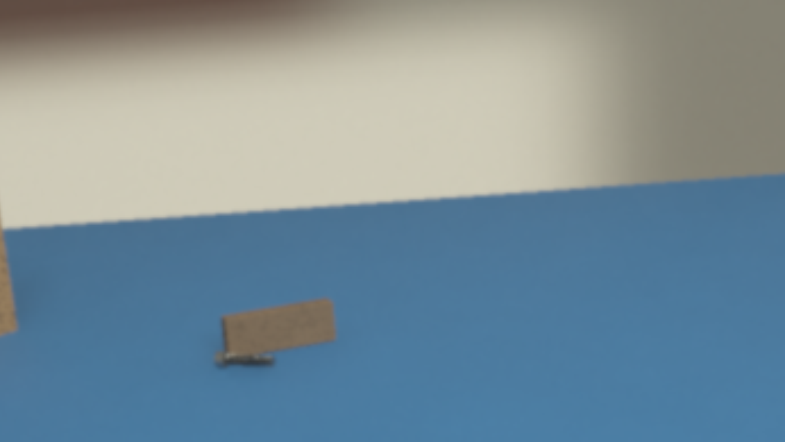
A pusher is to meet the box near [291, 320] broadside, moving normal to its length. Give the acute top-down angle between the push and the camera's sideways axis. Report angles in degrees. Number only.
67
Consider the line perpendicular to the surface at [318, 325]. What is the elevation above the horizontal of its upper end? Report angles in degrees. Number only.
0
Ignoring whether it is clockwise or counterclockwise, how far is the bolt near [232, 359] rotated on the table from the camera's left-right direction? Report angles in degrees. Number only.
18
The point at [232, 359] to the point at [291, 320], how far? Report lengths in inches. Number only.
2
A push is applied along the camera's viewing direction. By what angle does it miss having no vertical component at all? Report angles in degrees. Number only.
10
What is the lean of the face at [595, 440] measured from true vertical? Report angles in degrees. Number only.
90
